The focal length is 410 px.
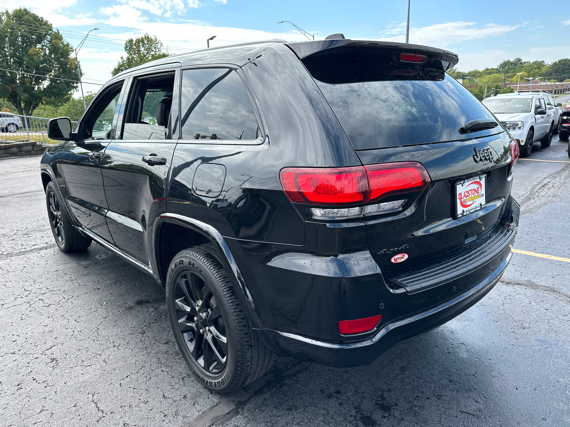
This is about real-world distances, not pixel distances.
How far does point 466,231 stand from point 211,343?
1517 millimetres

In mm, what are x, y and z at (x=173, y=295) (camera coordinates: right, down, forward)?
(-685, 503, 2520)

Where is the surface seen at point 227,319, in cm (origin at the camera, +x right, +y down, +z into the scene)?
(-29, 53, 206)

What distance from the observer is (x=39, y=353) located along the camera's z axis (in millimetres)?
2783

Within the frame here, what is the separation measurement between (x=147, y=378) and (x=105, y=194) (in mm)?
1491

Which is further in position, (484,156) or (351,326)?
(484,156)

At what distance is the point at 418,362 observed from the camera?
2602 millimetres

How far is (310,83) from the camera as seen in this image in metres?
1.89

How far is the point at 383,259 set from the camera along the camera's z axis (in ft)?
5.82

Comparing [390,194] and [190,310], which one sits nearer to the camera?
[390,194]

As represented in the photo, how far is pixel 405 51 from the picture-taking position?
2162 millimetres

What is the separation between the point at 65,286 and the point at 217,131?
2.55m

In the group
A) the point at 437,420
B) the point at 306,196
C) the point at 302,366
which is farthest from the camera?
the point at 302,366

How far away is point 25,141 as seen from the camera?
18438 millimetres

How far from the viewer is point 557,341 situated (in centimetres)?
278

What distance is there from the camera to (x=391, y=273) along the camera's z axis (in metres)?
1.82

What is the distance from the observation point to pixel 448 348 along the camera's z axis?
2.75 m

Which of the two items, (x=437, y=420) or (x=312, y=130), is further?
(x=437, y=420)

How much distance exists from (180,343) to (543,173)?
9388mm

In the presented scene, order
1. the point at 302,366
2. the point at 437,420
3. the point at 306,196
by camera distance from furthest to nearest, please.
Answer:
the point at 302,366, the point at 437,420, the point at 306,196

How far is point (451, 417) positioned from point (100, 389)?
6.46 feet

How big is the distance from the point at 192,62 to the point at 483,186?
1852 millimetres

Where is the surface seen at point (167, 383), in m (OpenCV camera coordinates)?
(-0.71, 1.02, 2.47)
